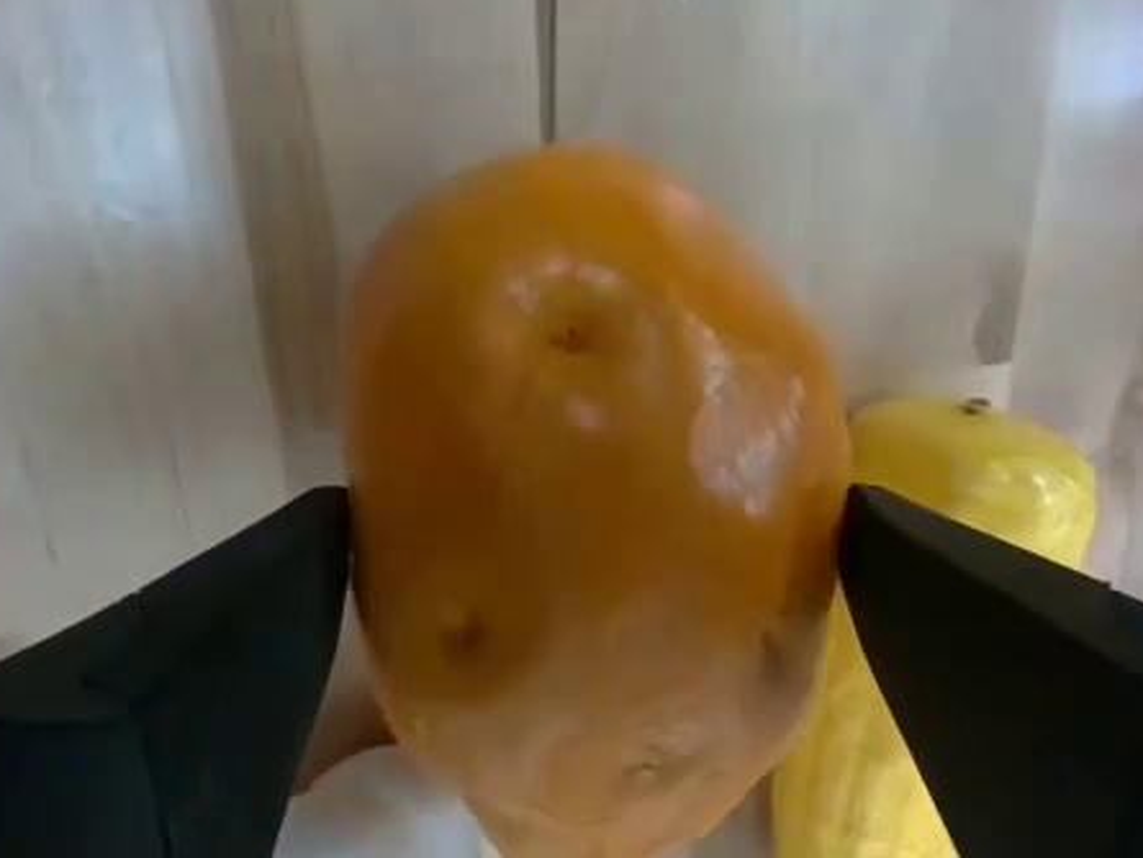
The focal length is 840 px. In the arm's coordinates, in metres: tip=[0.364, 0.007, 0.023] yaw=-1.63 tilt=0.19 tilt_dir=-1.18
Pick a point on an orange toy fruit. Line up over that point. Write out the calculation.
Orange toy fruit: at (599, 432)
Spot straight below the gripper: (617, 532)
Offset right in the image ~ -0.007 m
Offset up in the image ~ 0.021 m
Image right, in the arm's axes = (cos(yaw), sin(yaw)) = (cos(-1.63), sin(-1.63)) = (-0.059, -0.998)
Image up, in the arm's axes = (-sin(yaw), cos(yaw)) = (0.998, -0.059)
Move = offset right * image right + offset up * image up = -0.007 * (-0.059, -0.998) + 0.021 * (0.998, -0.059) = (0.021, 0.006) m
Target = tip + move = (0.364, 0.007) + (0.021, 0.006) = (0.385, 0.013) m
Length of the move = sqrt(0.021**2 + 0.006**2) = 0.022 m
Lined up already (within 0.02 m)? 0.022 >= 0.02, so no
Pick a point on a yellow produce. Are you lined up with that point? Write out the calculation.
Yellow produce: at (969, 461)
Spot straight below the gripper: (617, 532)
Offset right in the image ~ 0.056 m
Offset up in the image ~ 0.004 m
Image right, in the arm's axes = (cos(yaw), sin(yaw)) = (cos(-1.63), sin(-1.63)) = (-0.059, -0.998)
Image up, in the arm's axes = (-sin(yaw), cos(yaw)) = (0.998, -0.059)
Move = offset right * image right + offset up * image up = 0.056 * (-0.059, -0.998) + 0.004 * (0.998, -0.059) = (0.001, -0.056) m
Target = tip + move = (0.364, 0.007) + (0.001, -0.056) = (0.365, -0.049) m
Length of the move = sqrt(0.001**2 + (-0.056)**2) = 0.056 m
Lined up (within 0.02 m)? 0.056 >= 0.02, so no
